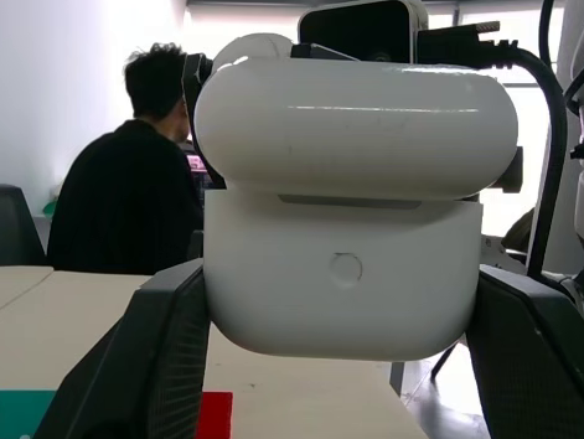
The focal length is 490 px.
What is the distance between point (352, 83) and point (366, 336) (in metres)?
0.04

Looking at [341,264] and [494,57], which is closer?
[341,264]

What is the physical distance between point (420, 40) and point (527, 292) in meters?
0.13

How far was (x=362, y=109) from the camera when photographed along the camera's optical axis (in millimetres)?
73

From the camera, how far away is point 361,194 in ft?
0.26

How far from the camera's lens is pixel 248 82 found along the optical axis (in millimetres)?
77

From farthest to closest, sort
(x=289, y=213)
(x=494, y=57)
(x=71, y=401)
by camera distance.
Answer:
1. (x=494, y=57)
2. (x=289, y=213)
3. (x=71, y=401)

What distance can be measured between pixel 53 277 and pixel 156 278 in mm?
730

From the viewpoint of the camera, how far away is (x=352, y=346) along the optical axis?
8.7 centimetres

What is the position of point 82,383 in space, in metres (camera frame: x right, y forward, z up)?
(-0.028, 0.064, -0.022)

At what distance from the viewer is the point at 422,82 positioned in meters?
0.07

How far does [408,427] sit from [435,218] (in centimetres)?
33.7

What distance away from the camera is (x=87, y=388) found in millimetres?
63

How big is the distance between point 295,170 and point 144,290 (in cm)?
3.2

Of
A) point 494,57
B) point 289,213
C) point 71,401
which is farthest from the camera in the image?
point 494,57

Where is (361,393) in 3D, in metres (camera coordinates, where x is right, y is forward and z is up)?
(0.061, 0.422, -0.154)

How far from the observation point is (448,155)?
0.07 metres

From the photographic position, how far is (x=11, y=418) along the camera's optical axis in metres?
0.30

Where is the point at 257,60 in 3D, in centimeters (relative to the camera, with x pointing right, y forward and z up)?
(-0.6, 8.1, 2.6)

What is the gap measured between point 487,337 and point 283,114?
0.05m

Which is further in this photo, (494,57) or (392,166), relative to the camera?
(494,57)

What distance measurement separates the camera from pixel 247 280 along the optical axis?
87 mm

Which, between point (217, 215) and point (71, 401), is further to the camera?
point (217, 215)
